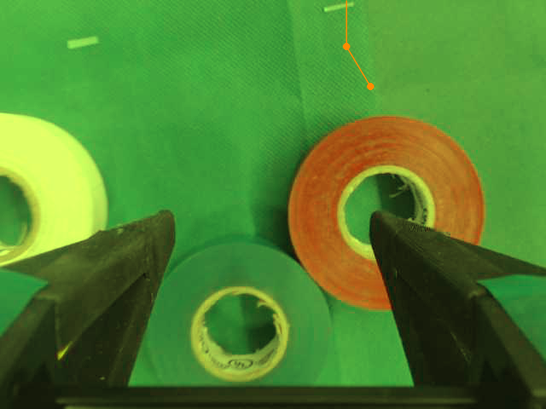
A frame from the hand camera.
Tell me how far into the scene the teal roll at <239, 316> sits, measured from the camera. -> It's about 9.0 inches away.
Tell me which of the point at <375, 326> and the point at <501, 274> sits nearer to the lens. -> Closer: the point at <501, 274>
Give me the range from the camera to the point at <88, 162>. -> Looks like 8.7 inches.
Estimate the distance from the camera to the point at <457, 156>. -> The depth is 8.1 inches.
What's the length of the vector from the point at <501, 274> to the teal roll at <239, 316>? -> My estimate is 5.8 inches.
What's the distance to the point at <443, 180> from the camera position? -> It's about 8.2 inches away.
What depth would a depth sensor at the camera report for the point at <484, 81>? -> Roughly 9.1 inches from the viewpoint.
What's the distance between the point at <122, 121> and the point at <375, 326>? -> I get 5.5 inches.
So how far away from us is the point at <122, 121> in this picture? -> Looks like 8.9 inches.
